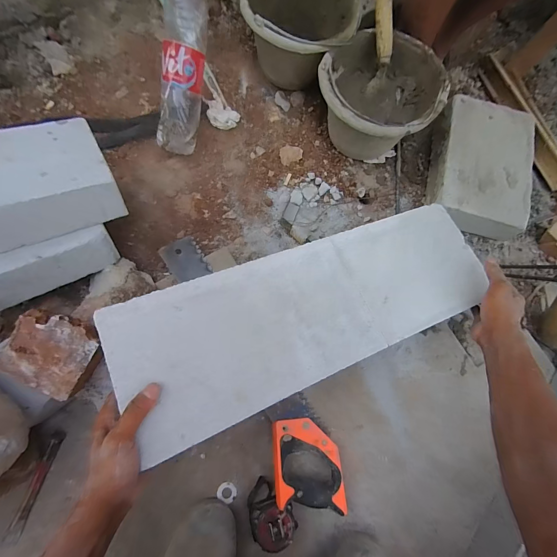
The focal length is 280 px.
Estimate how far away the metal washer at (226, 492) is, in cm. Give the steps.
Edge pixels: (227, 481), (227, 504)
Actual size ≈ 3.8 cm
Size in the image = 504 − 481 = 23 px
Distance from the camera = focal length × actual size / size in the image = 280 × 3.8 / 23 = 46.3 cm
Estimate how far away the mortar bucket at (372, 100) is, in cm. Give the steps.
Edge pixels: (319, 86), (450, 86)
Actual size ≈ 28.9 cm
Size in the image = 450 − 319 = 131 px
Distance from the camera = focal length × actual size / size in the image = 280 × 28.9 / 131 = 61.8 cm
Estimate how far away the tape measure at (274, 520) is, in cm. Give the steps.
Edge pixels: (259, 476), (282, 551)
Actual size ≈ 12.4 cm
Size in the image = √((282 − 259)² + (551 − 476)²) = 78 px
Distance from the camera = focal length × actual size / size in the image = 280 × 12.4 / 78 = 44.5 cm
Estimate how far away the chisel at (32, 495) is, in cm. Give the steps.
Edge pixels: (61, 431), (7, 546)
Actual size ≈ 19.4 cm
Size in the image = √((61 − 7)² + (546 − 431)²) = 127 px
Distance from the camera = focal length × actual size / size in the image = 280 × 19.4 / 127 = 42.8 cm
